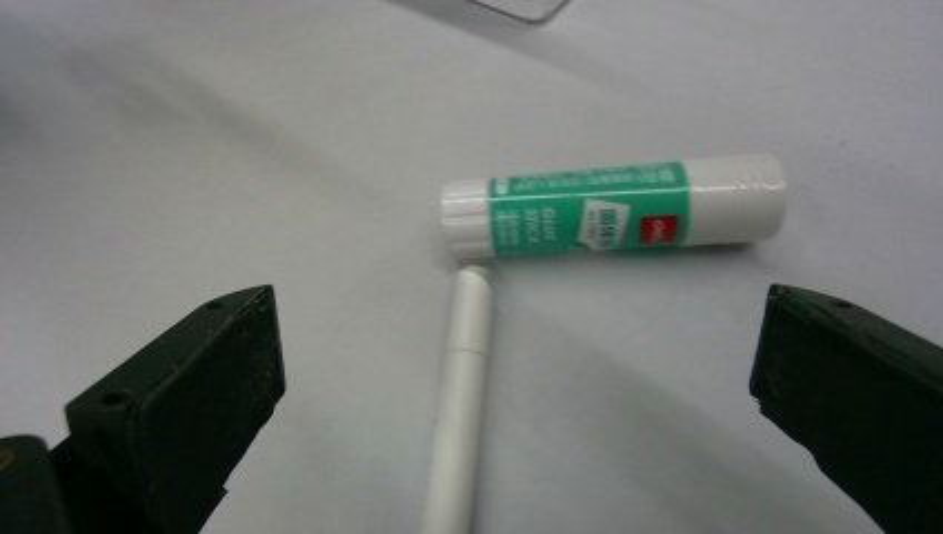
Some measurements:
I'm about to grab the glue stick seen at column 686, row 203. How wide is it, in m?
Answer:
0.024 m
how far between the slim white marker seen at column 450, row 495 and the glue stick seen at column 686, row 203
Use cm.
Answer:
10.1 cm
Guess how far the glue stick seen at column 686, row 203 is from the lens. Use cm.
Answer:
13.5 cm
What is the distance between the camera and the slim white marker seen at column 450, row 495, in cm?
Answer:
12.3 cm
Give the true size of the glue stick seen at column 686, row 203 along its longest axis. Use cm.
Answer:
9.6 cm
